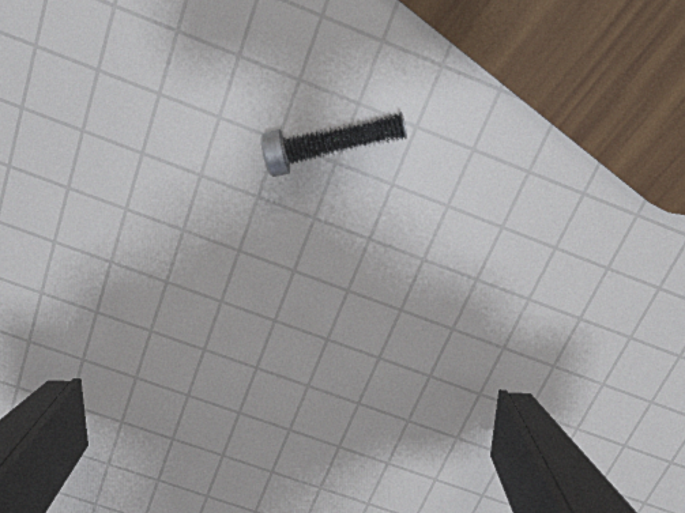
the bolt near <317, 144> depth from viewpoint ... 12.6 cm
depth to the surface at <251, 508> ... 15.9 cm
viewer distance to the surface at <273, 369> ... 14.8 cm
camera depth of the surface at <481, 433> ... 15.3 cm
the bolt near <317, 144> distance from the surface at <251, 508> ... 9.6 cm
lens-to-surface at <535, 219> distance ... 13.7 cm
